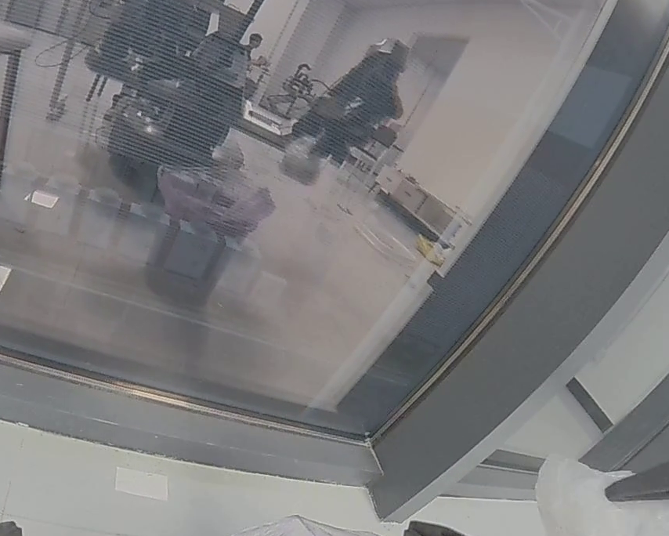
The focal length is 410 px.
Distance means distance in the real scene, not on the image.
(1) How far is the spot at x=130, y=309 from the spot at x=193, y=250? A rough figure will do. Say it as you would aloud.
Solution: five inches
(2) Which is the more faraway one, the spot at x=495, y=10 or the spot at x=162, y=54?
Solution: the spot at x=495, y=10
(3) Checking: how far is the spot at x=130, y=309 from my camera right now? A rough figure will do. Say it as you would aloud.
Solution: twenty inches
(4) Along the viewing direction, how far away is the spot at x=370, y=232? A rough figure will do. Say it as you would aloud.
Solution: twenty-three inches
(5) Please compute the straight-line distance between the spot at x=338, y=12 and the spot at x=162, y=54. A rough figure will do. Say it as you would aloud.
Solution: eight inches
(6) nearer the camera? the spot at x=338, y=12 or the spot at x=193, y=250
Solution: the spot at x=338, y=12
